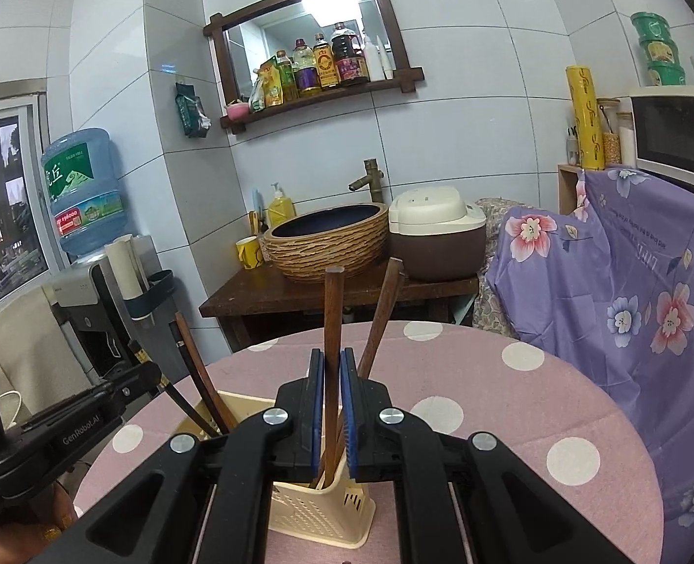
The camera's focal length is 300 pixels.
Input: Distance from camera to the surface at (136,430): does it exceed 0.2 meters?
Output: yes
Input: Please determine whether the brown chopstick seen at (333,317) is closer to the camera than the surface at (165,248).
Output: yes
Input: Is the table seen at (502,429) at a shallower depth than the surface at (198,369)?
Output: no
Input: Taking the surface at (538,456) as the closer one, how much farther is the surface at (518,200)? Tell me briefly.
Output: Measured from the camera, the surface at (518,200) sits behind the surface at (538,456) by 0.75 meters.
